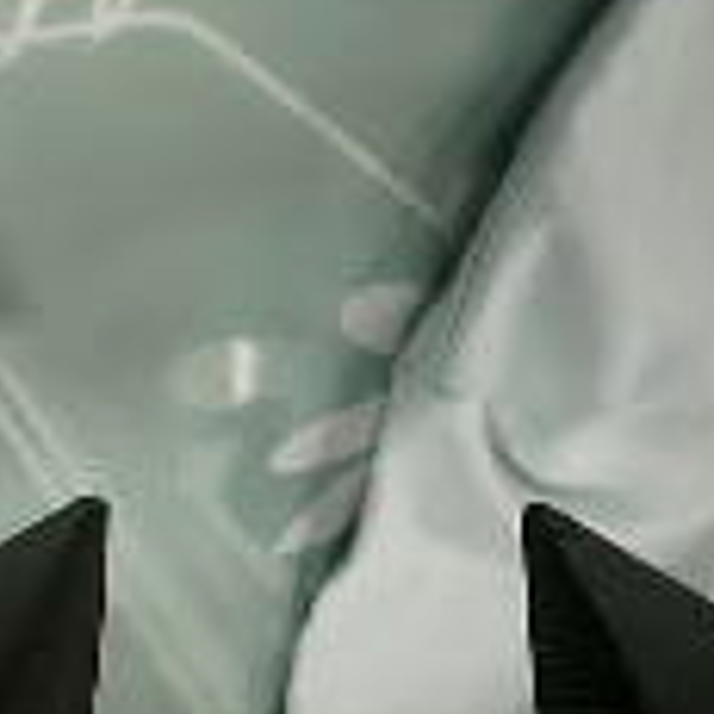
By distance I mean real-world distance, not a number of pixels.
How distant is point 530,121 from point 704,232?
67 millimetres

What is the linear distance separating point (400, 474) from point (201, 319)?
6.7cm

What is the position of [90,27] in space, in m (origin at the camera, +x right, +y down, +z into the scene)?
(-0.028, -0.034, 0.154)

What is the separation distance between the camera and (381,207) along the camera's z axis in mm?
203

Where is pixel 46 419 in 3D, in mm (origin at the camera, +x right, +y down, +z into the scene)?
(-39, 8, 189)

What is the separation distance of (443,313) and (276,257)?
0.134ft

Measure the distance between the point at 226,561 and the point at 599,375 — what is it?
2.91 inches

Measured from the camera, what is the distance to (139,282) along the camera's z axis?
0.182 meters

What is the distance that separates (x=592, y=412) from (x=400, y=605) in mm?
52

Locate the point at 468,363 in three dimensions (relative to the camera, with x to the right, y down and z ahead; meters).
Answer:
(0.018, 0.001, 0.234)

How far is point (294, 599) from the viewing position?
26.3cm

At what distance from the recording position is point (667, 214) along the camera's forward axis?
9.96 inches

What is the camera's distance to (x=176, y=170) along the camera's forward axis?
174 millimetres

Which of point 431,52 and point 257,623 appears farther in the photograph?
point 257,623

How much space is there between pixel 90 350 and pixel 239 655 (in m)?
0.095

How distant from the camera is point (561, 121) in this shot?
21.4 centimetres

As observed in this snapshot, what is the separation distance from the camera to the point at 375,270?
21.1 cm

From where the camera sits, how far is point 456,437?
0.252 m

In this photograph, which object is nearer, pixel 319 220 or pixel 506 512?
pixel 319 220

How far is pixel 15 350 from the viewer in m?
0.177
